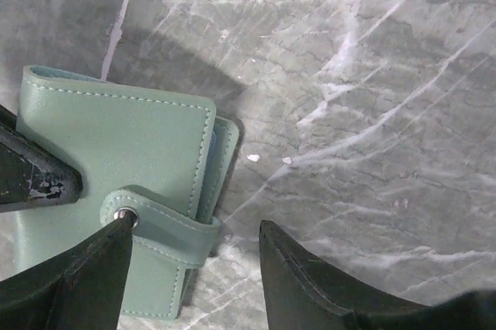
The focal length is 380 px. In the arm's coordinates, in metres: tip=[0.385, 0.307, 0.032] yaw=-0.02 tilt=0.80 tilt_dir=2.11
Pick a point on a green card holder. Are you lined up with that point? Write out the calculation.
Green card holder: at (145, 139)
Going straight down, the gripper lands at: (194, 226)
Error right in the image: about -0.016 m
Error up in the image: about 0.035 m
Image right, in the arm's axes = (cos(yaw), sin(yaw)) = (cos(-0.02), sin(-0.02)) = (1.000, -0.020)
Image up, in the arm's axes = (-sin(yaw), cos(yaw)) = (0.020, 1.000)
Move = error right * image right + error up * image up = -0.016 * (1.000, -0.020) + 0.035 * (0.020, 1.000) = (-0.015, 0.035) m
Target = tip + move = (0.385, 0.307) + (-0.015, 0.035) = (0.370, 0.342) m
Distance to move = sqrt((-0.015)^2 + 0.035^2) = 0.038 m
Lined up (within 0.02 m)? 0.038 >= 0.02, so no
